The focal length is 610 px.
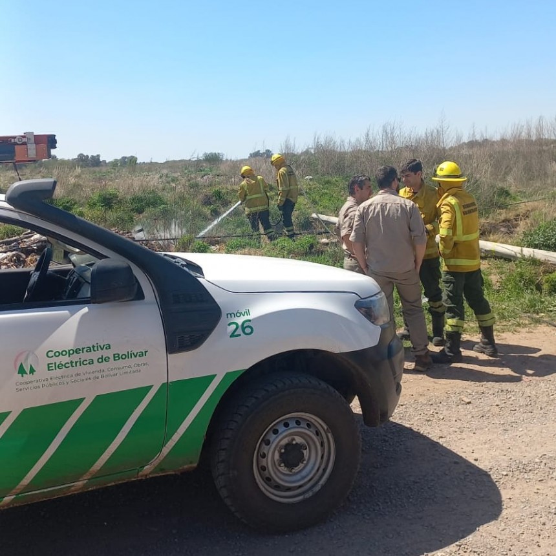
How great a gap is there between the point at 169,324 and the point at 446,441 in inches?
98.5

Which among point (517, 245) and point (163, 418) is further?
point (517, 245)

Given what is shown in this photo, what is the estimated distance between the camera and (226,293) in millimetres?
3086

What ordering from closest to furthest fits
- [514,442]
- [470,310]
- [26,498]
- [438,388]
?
[26,498], [514,442], [438,388], [470,310]

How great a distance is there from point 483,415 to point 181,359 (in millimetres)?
2964

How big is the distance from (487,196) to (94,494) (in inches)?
510

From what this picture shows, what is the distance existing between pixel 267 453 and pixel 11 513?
5.17 feet

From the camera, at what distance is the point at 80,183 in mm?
21656

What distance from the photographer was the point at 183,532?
326cm

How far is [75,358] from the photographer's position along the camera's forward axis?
2693mm

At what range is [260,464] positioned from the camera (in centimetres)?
311

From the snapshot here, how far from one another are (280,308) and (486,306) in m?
3.75

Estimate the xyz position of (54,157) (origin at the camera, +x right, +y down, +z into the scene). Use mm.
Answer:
(-5363, -2895, 14539)

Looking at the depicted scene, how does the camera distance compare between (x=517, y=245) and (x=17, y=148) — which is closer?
(x=517, y=245)

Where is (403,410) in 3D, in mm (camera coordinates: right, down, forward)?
(1030, 1089, 4961)

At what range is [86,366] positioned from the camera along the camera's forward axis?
2.71 m

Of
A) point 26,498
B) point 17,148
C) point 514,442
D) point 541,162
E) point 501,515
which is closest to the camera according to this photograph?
point 26,498

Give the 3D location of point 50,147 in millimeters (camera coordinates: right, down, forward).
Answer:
(-5366, -3083, 14258)

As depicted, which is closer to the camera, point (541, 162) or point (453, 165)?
point (453, 165)

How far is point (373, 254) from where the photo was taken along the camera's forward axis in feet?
19.1

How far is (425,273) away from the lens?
6.63m

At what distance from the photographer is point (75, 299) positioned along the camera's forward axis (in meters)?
2.84

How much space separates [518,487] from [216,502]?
1849mm
